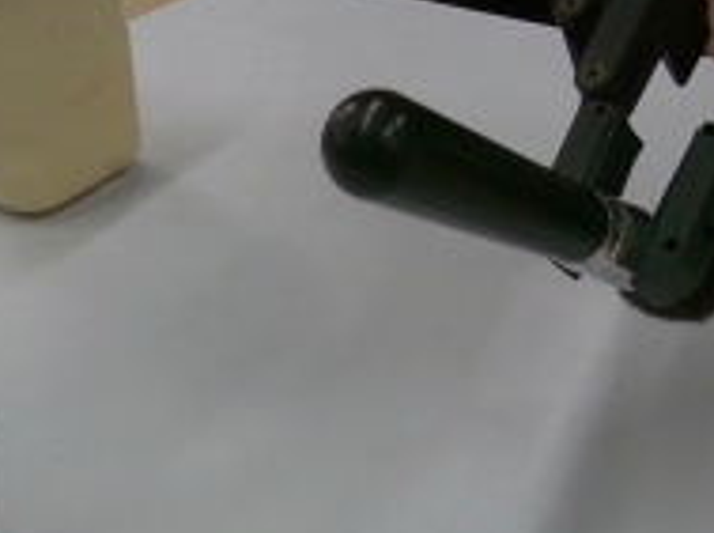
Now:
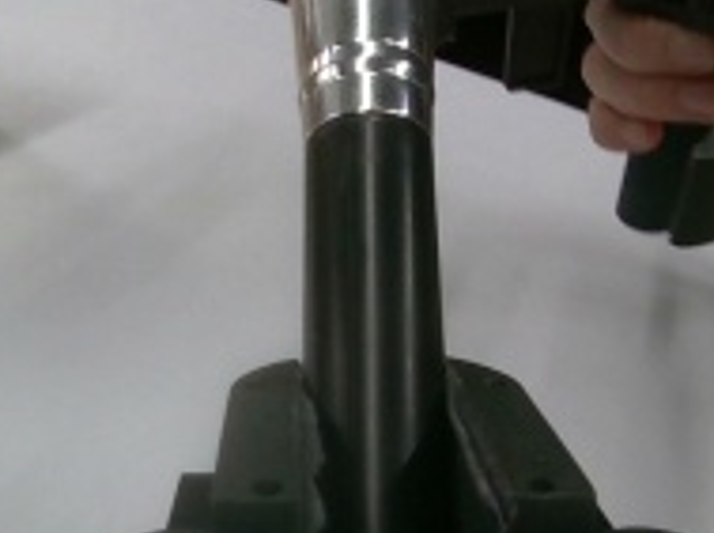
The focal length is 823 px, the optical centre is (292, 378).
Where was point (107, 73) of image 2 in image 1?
[248, 98]
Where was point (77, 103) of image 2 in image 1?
[222, 133]
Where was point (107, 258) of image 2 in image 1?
[251, 277]
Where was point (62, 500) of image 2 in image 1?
[217, 496]
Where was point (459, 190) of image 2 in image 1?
hidden
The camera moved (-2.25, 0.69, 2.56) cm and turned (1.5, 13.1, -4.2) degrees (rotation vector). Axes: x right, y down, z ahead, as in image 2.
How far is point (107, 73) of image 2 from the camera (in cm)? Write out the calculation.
Match in image 1: (248, 98)
Lens distortion: small
Corrected for the turn = (248, 98) rotated by (-1.5, -13.1, 4.2) degrees = (76, 103)
Parallax in x = 76 - 107 = -31 px
Pixels from centre = 76 - 292 = -216 px
Depth = (focal length * move right - pixels from centre * move ahead) / parallax = (823 * (-2.25) - (-216) * 2.56) / (-31) = (-1851.75 - (-552.96)) / (-31) = -1298.79 / (-31) = 41.9 cm
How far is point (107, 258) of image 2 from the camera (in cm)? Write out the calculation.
Match in image 1: (251, 277)
Lens distortion: small
Corrected for the turn = (251, 277) rotated by (-1.5, -13.1, 4.2) degrees = (64, 286)
Parallax in x = 64 - 107 = -43 px
Pixels from centre = 64 - 292 = -228 px
Depth = (focal length * move right - pixels from centre * move ahead) / parallax = (823 * (-2.25) - (-228) * 2.56) / (-43) = (-1851.75 - (-583.68)) / (-43) = -1268.07 / (-43) = 29.5 cm
